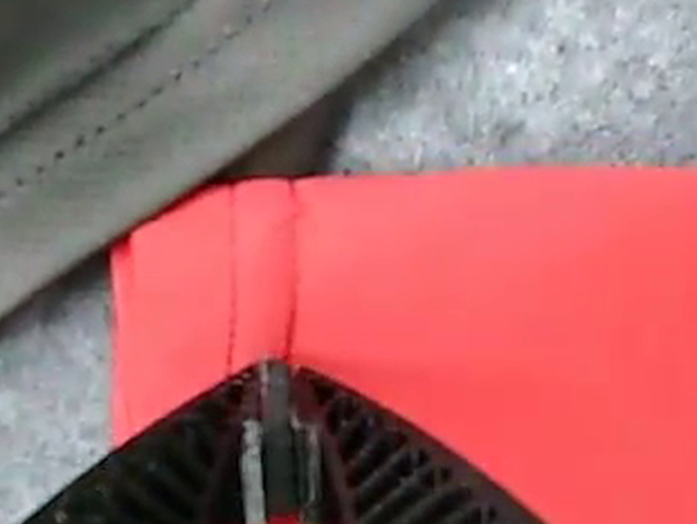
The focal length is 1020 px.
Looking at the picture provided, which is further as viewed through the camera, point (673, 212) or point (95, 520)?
point (673, 212)

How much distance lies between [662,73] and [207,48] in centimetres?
6.1

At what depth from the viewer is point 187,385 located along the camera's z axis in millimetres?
125

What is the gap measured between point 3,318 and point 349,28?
2.08 inches

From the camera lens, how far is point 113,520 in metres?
0.097

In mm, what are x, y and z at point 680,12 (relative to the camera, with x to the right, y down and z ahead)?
(44, -33, 136)

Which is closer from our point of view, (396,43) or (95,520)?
(95,520)

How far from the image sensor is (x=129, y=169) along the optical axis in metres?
0.117

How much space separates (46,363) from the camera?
130 millimetres

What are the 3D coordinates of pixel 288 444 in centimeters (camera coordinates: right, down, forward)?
(-0.7, 2.1, 11.9)

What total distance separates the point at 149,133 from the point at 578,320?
5.8 centimetres

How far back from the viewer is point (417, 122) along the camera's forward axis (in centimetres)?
13.3

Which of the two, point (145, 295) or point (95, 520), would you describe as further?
point (145, 295)

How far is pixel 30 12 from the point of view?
0.366 ft

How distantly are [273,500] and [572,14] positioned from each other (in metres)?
0.073

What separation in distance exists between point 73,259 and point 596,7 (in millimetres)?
74

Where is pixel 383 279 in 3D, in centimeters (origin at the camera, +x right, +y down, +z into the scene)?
(0.4, 0.2, 12.7)

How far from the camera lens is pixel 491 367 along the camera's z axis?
0.129 meters

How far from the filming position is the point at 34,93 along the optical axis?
11.3 centimetres

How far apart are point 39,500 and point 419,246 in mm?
58

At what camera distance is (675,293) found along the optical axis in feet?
0.426
